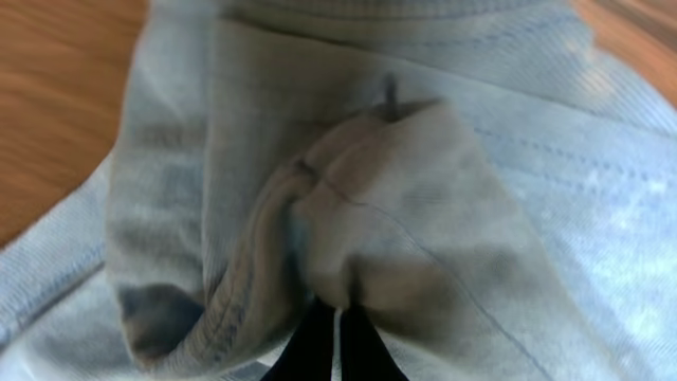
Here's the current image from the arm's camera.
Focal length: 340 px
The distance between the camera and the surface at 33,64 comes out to 8.2 cm.
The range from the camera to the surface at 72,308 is 11.1 cm.
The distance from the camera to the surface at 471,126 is 8.2 cm.
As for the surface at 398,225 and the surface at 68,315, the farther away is the surface at 68,315.
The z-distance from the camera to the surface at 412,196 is 8.8 cm.
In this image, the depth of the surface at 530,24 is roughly 7.1 cm.
